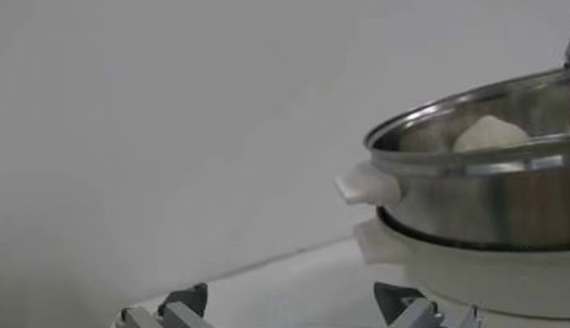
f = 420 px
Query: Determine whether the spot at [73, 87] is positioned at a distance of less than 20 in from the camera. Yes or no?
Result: No
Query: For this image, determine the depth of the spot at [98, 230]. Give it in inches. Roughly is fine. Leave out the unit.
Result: 28
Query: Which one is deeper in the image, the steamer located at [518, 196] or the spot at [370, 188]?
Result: spot at [370, 188]
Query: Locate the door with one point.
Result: Can't see any door
